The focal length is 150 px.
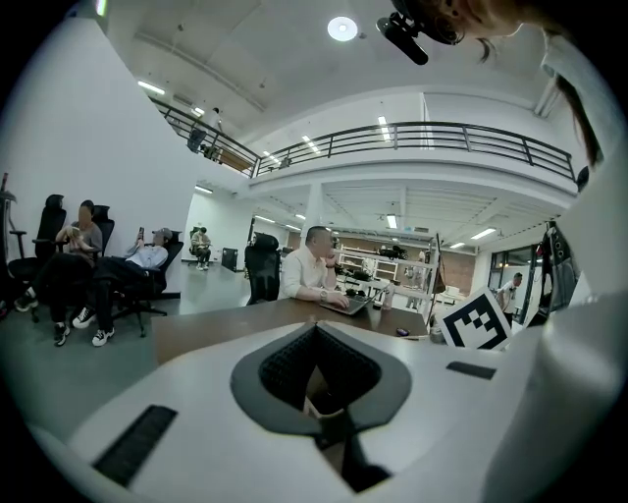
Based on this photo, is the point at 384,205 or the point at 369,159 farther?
the point at 384,205

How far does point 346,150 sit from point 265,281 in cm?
307.5

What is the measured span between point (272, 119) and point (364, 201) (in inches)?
164.95

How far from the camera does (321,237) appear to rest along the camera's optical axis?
113.7cm

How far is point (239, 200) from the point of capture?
4872 mm

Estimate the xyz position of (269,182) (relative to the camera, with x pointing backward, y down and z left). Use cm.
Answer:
(-349.4, -175.6, 115.6)

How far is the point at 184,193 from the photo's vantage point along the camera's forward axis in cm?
161.3

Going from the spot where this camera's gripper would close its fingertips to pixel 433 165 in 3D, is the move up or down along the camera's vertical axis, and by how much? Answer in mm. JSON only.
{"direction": "up", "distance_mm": 1288}

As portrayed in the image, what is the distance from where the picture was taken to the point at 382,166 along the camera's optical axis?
2035 millimetres

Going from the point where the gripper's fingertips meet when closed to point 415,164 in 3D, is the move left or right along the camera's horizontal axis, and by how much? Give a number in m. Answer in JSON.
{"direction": "right", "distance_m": 1.484}

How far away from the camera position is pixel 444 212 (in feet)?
9.395

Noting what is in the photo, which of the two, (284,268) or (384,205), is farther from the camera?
(384,205)

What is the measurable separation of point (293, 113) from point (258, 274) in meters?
4.873

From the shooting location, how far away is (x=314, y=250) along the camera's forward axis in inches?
45.08

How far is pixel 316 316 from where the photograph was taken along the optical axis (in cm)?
71.4

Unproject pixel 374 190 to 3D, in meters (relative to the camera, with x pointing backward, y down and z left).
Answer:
(-2.981, -1.334, -1.303)

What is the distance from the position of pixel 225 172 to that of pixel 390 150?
385.2 centimetres

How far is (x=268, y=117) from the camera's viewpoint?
401.2cm

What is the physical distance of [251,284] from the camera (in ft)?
4.020

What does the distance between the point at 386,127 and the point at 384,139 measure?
238mm

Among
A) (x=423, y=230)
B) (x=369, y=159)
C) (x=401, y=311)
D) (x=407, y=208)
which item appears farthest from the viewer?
(x=407, y=208)

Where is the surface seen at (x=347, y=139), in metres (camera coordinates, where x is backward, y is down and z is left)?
(-2.731, -2.406, -0.716)

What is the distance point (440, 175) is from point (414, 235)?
0.952 meters

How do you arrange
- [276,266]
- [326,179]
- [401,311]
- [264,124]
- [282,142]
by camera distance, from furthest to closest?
1. [282,142]
2. [264,124]
3. [326,179]
4. [276,266]
5. [401,311]

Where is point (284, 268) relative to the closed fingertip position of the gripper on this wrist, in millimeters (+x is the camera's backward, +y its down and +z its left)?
(-911, 71, 223)

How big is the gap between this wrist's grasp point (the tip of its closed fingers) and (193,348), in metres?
0.459

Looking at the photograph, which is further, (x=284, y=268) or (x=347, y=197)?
(x=347, y=197)
